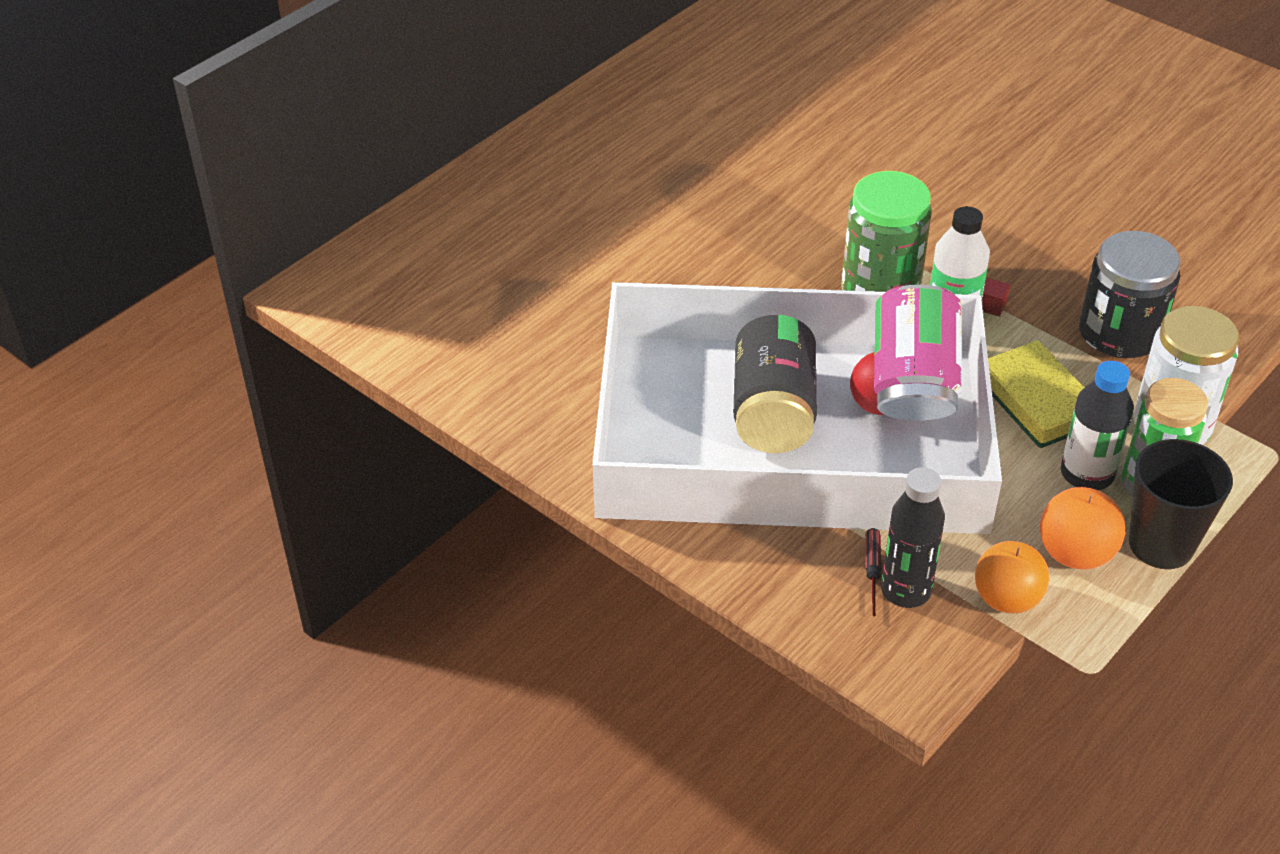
> I'm checking: the cube at (x=994, y=296) further than 10 feet from the camera?
No.
> Is point (x=443, y=762) or is the jar at (x=1129, y=293) the farther one from the camera?
Point (x=443, y=762).
> depth of point (x=897, y=357)
Use feet.
5.4 feet.
> How far away from the viewer does point (x=995, y=817) sit? Use feet.
7.0 feet.
> farther from camera: point (x=472, y=802) or point (x=728, y=517)?
Point (x=472, y=802).
